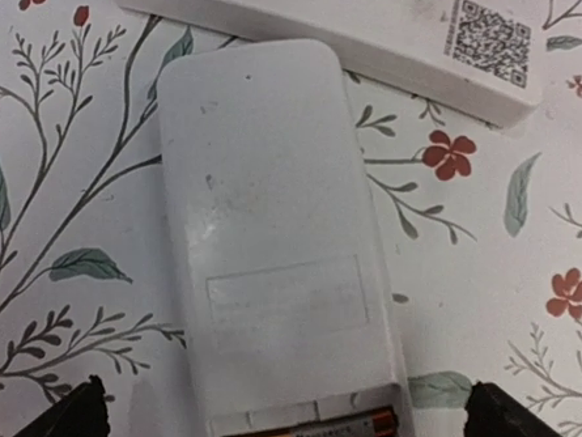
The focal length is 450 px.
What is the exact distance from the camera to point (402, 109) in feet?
0.45

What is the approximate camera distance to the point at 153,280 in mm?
124

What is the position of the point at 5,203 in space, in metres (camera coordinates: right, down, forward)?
(-0.094, -0.004, 0.126)

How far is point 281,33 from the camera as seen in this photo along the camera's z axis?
130 mm

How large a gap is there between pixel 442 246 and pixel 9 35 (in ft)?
0.57

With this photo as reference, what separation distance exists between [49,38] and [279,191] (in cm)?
10.7

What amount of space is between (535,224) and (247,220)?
9.4 cm

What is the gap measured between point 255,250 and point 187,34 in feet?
0.27

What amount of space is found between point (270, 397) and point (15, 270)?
0.09 metres

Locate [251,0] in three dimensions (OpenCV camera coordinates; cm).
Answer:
(-1.2, -6.4, 12.1)

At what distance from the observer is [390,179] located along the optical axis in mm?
133

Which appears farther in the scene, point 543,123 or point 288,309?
point 543,123

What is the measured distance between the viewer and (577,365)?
124 millimetres

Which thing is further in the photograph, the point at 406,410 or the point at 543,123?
the point at 543,123

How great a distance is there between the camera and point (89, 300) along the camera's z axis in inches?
4.81

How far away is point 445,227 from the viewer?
131mm

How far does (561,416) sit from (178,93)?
0.518 feet

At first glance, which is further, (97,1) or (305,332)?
(97,1)

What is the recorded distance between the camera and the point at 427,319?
0.13m

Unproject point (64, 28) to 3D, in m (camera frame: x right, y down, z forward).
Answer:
(-0.084, -0.069, 0.139)

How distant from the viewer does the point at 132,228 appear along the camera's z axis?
12.7 cm
